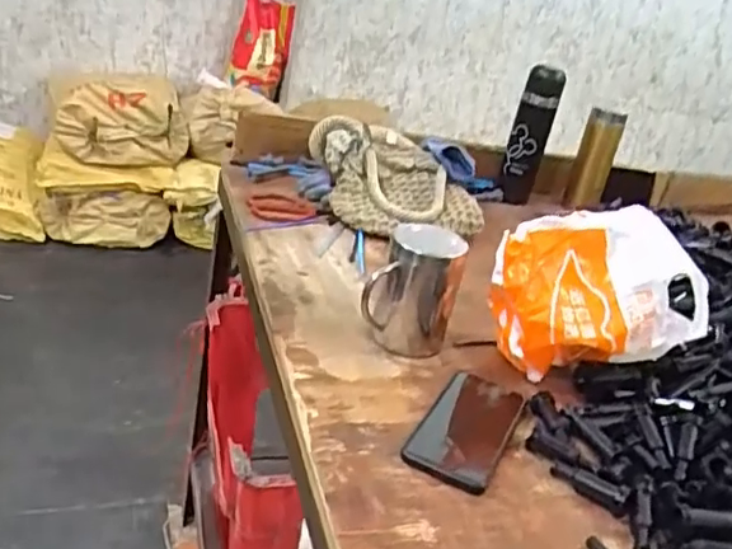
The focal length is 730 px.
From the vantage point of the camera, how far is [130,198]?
7.320 feet

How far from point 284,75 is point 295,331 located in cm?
195.4

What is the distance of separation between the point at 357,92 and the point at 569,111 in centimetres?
81.0

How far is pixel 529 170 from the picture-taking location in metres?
1.219

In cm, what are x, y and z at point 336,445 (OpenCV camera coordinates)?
(-2.5, 14.1, 60.5)

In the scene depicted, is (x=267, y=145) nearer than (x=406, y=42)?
Yes

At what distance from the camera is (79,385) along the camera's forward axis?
5.827ft

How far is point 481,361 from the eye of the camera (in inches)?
30.24

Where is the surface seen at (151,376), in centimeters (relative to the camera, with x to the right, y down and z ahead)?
(-52.0, 24.8, 178.5)

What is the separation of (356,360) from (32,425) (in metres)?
1.110

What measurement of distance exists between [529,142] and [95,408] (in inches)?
43.69

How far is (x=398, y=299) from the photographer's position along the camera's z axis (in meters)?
0.759

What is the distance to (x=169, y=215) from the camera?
7.373 feet

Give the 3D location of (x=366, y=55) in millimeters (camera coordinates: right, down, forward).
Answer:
(2, -752, 2517)

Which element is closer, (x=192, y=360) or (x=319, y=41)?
(x=192, y=360)

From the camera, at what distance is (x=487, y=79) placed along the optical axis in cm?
264.1

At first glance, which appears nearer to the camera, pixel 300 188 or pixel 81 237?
pixel 300 188

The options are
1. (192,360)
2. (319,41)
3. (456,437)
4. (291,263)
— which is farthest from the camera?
(319,41)

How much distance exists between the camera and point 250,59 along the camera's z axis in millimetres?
2634

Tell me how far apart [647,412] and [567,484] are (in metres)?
0.115

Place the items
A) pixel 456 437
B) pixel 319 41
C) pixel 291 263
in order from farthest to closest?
pixel 319 41 > pixel 291 263 > pixel 456 437

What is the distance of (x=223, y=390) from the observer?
120.0cm

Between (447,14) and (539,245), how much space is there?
6.496 feet
